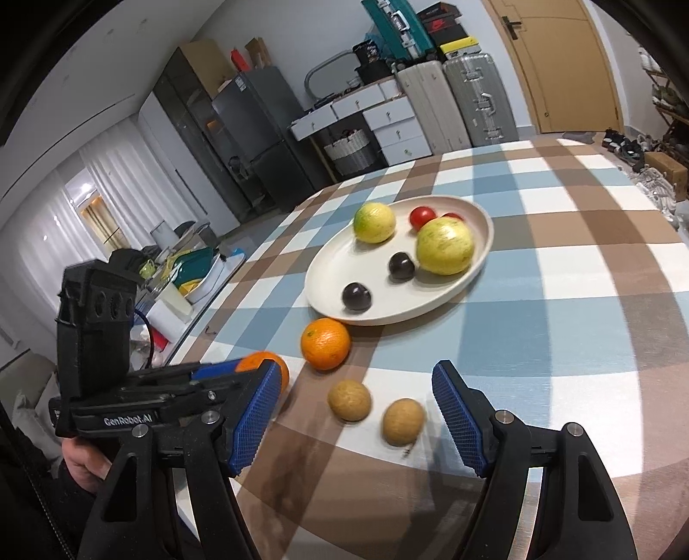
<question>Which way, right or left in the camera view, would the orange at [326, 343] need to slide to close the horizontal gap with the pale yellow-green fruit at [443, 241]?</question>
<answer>right</answer>
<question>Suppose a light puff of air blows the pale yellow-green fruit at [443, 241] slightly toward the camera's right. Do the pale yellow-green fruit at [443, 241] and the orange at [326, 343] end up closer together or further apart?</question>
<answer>further apart</answer>
